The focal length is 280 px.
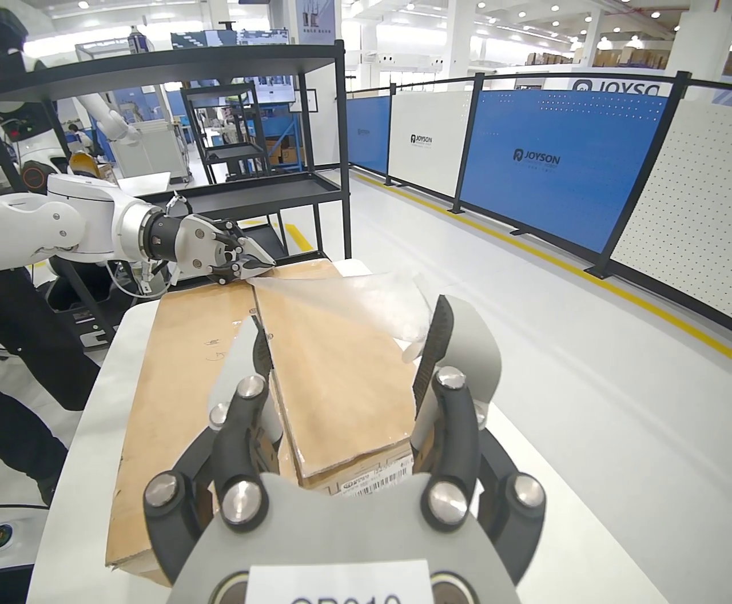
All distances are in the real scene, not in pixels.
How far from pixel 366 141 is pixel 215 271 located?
12.955ft

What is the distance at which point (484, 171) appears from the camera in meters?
2.405

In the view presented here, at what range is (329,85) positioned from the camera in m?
3.359

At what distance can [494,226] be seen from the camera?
2.485 m

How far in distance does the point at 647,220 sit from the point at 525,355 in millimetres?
1202

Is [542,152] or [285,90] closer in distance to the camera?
[542,152]

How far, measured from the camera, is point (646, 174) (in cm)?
143.3

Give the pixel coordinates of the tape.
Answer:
(353, 304)

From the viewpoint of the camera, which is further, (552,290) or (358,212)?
(358,212)

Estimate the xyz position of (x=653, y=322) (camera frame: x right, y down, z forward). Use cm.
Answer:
(165.0, 7.5, 143.8)

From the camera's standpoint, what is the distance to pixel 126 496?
0.586 feet

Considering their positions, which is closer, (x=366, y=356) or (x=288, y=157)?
(x=366, y=356)

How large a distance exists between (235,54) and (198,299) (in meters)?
0.605

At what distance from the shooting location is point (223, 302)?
0.336 m

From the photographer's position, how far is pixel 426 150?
290.0 cm

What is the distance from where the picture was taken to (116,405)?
1.388ft

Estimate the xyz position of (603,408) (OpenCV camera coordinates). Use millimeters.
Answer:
(984, 393, 1063)

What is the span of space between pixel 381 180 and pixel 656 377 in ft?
11.354
